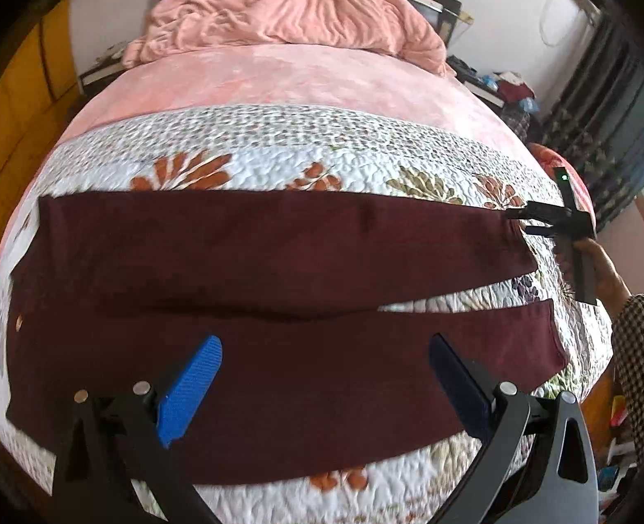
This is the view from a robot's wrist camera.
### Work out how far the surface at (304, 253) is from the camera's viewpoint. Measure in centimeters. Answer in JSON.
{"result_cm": 26.0}

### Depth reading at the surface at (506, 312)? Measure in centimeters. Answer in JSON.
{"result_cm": 28.6}

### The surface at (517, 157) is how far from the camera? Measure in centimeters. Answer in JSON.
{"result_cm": 59.8}

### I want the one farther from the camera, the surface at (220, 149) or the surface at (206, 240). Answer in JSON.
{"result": "surface at (220, 149)"}

